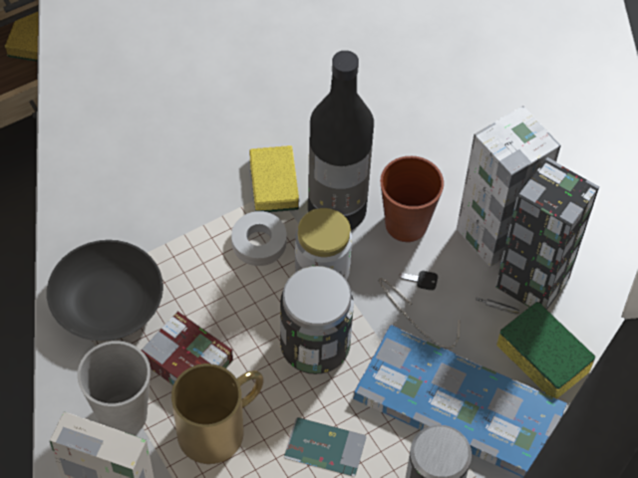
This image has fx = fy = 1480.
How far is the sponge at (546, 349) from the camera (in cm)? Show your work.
Actual size ≈ 7.2 cm
Opposite edges: (524, 372), (567, 329)
Apparent size = √((567 - 524)² + (372 - 329)²) = 61 px
Depth = focal length · actual size / apparent size = 1480 · 7.2 / 61 = 174.7 cm
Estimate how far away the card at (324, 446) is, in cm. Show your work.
Actual size ≈ 8.5 cm
Opposite edges: (290, 437), (360, 456)
Apparent size = √((360 - 290)² + (456 - 437)²) = 73 px
Depth = focal length · actual size / apparent size = 1480 · 8.5 / 73 = 172.3 cm
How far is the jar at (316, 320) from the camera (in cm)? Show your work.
Actual size ≈ 8.2 cm
Opposite edges: (280, 320), (352, 320)
Apparent size = 352 - 280 = 72 px
Depth = focal length · actual size / apparent size = 1480 · 8.2 / 72 = 168.6 cm
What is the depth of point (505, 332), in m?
1.76
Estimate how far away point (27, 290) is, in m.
2.51
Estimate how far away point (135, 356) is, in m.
1.67
